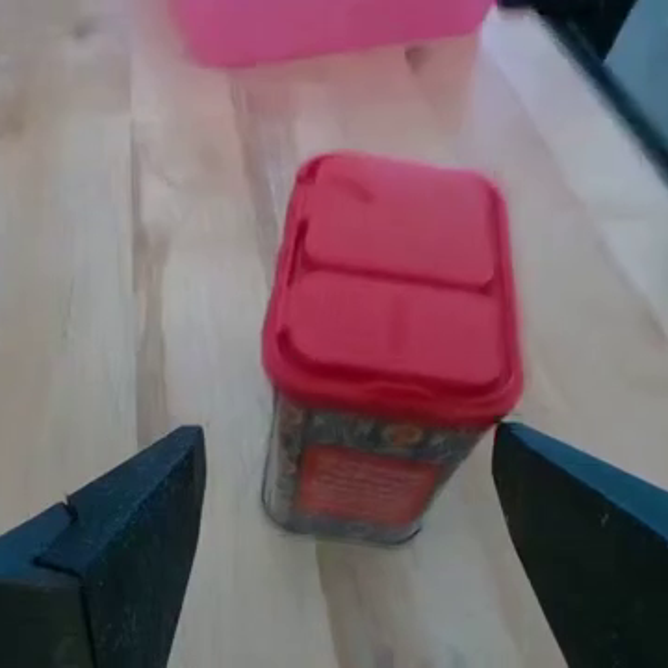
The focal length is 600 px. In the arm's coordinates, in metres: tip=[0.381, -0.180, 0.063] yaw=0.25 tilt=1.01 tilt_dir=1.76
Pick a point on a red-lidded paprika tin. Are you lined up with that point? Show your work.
Red-lidded paprika tin: pixel (388, 353)
Going straight down, the gripper lands at: (346, 445)
Error right in the image ≈ 0.005 m
Error up in the image ≈ 0.008 m
Image right, in the arm's axes = (cos(yaw), sin(yaw)) = (cos(0.25), sin(0.25)) = (0.969, 0.247)
Image up, in the arm's axes = (-sin(yaw), cos(yaw)) = (-0.247, 0.969)
Move = error right × image right + error up × image up = 0.005 × (0.969, 0.247) + 0.008 × (-0.247, 0.969) = (0.003, 0.009) m
New position = tip + move = (0.381, -0.180) + (0.003, 0.009) = (0.384, -0.171) m
Length of the move = √(0.003² + 0.009²) = 0.009 m
Lined up (within 0.02 m)? 0.009 < 0.02, so yes
